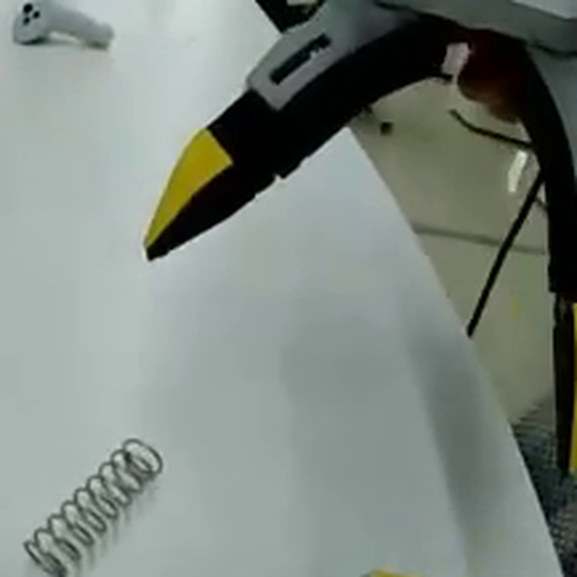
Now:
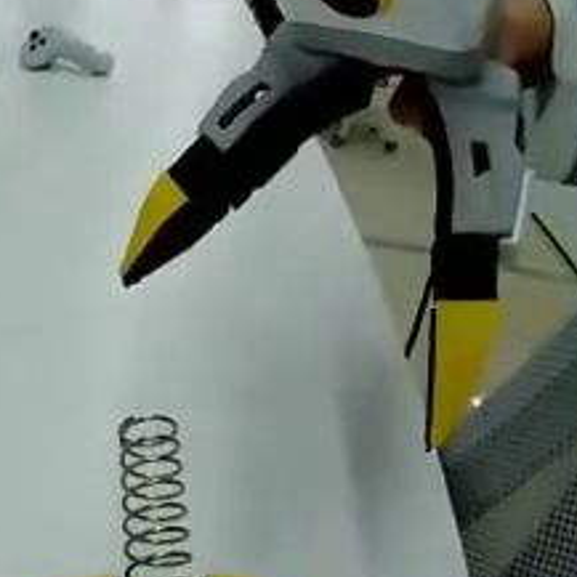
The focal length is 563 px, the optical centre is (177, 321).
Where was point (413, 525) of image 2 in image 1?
[500, 523]
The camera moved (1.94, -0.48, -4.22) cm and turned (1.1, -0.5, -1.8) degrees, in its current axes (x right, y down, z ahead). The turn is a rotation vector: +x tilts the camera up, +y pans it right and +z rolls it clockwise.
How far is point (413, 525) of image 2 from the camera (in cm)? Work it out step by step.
Match in image 1: (500, 523)
Lens distortion: too large to triangulate
Depth by eye ≈ 21.9 cm
